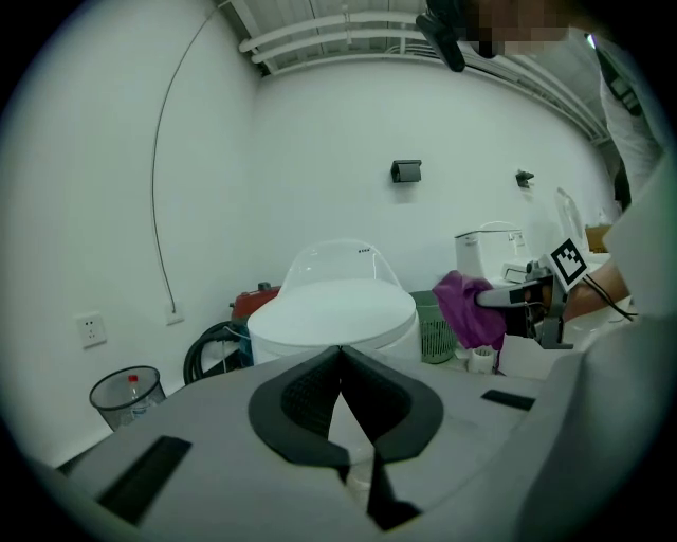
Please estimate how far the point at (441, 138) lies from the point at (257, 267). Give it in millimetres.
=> 1683
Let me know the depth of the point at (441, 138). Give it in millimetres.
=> 881
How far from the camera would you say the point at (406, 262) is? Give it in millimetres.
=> 961
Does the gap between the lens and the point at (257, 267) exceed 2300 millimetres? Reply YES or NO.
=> NO.
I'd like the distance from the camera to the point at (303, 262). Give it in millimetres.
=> 664
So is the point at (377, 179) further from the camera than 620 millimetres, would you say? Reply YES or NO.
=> YES.
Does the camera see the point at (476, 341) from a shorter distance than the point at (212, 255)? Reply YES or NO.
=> YES.
